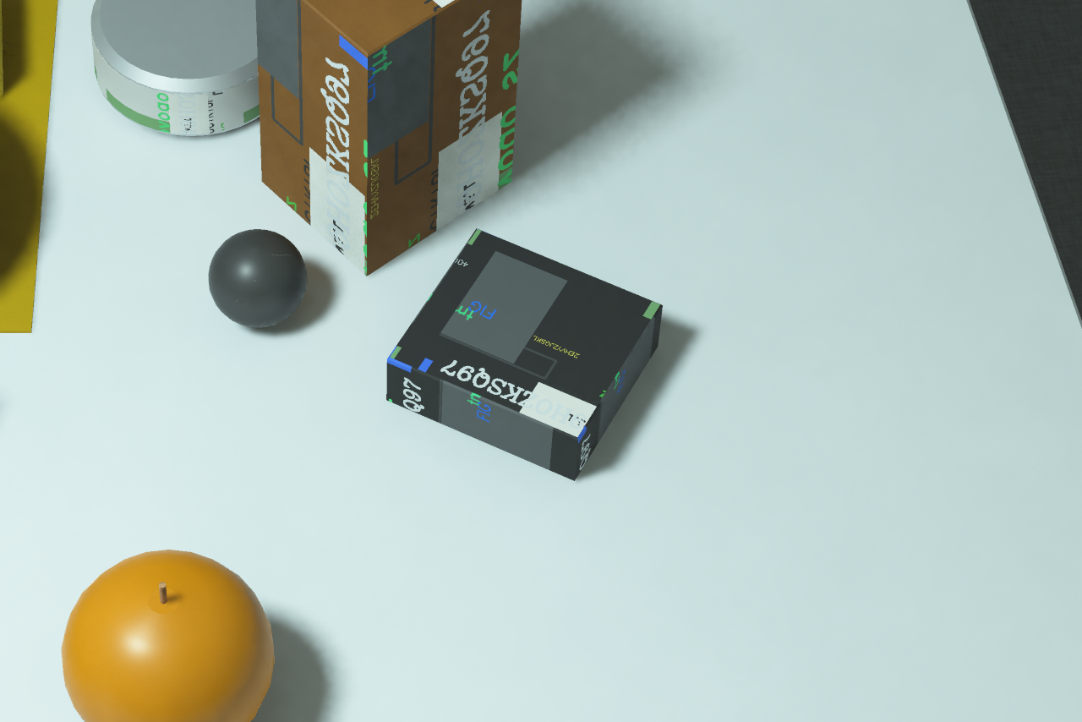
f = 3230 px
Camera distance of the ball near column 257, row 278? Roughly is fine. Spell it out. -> One hundred twenty-eight centimetres
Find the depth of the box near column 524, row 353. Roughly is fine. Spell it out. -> One hundred twenty-seven centimetres
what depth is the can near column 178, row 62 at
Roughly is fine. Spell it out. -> One hundred thirty-five centimetres
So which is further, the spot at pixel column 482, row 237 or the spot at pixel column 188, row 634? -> The spot at pixel column 482, row 237
